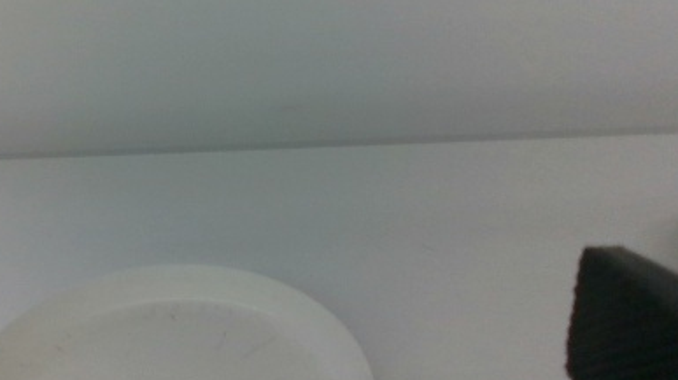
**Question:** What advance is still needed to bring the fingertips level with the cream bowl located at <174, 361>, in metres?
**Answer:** 0.214 metres

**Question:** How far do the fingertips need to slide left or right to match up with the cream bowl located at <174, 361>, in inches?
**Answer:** 1.2 inches to the left

